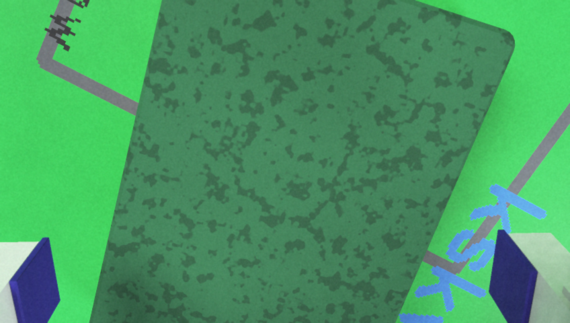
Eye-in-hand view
[request] For alignment with pixel x=297, y=198, what lateral step should the arm take, in millimeters?
[reply] Best guess: 5 millimeters to the right.
[request] In the wrist camera image, what side-to-side and up-down translation aligns the tool tip with the sponge at x=293, y=159, in millimeters?
[reply] Needs 4 millimeters to the right and 13 millimeters up to point at the sponge at x=293, y=159.
[request] Tell me how much farther the gripper must advance to line up with pixel x=312, y=60. (Unit: millimeters)
[reply] Around 22 millimeters to go.
[request] How does the arm need to move the fingertips, in the gripper frame, to reach pixel x=306, y=284, in millimeters?
[reply] 7 millimeters to the right, 18 millimeters down and 20 millimeters forward in the hand's frame.
[request] Find the gripper displacement, left-right and up-down in the camera view, that aligns it with pixel x=312, y=60. (Unit: millimeters)
[reply] Shift it 8 millimeters to the right and 33 millimeters up.
